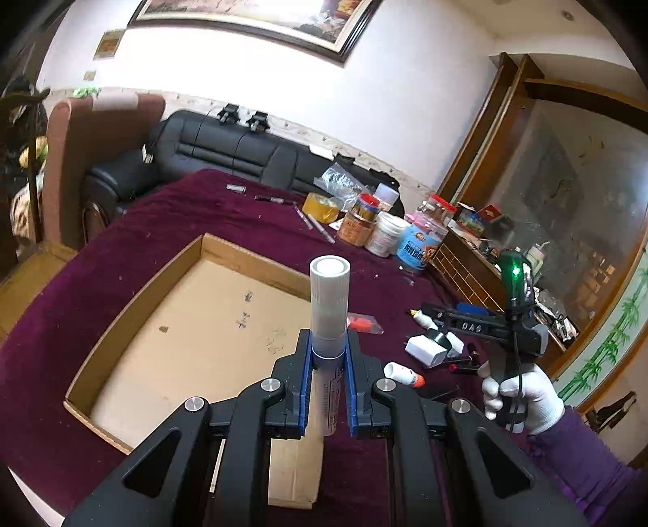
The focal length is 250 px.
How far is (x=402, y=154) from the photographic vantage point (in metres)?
1.744

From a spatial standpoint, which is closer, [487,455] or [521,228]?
[487,455]

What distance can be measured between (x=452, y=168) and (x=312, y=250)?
164.0 centimetres

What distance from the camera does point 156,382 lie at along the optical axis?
17.4 cm

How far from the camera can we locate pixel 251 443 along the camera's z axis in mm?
51

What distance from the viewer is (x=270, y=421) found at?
6.6 centimetres

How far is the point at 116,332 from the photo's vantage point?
165 mm

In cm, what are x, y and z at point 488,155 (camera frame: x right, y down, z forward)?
(113.0, -82.0, 129.7)

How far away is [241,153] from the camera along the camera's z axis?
1353 millimetres

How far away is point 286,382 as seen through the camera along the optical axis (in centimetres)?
8.2

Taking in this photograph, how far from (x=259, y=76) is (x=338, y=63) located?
0.559m

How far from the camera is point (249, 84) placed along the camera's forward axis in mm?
1283

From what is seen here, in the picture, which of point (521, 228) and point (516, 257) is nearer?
point (516, 257)

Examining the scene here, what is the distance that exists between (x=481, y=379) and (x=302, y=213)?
61.5cm

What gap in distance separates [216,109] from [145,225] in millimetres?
1505

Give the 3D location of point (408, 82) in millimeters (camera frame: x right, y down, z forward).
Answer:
(636, -1449, 1391)

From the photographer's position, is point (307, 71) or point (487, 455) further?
point (307, 71)

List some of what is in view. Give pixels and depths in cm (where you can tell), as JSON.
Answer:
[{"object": "black sofa", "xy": [227, 150], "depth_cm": 132.0}, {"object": "white marker", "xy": [328, 300], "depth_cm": 9.1}, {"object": "brown chair", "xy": [81, 162]}, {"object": "empty cardboard tray", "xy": [134, 308], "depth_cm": 19.6}]
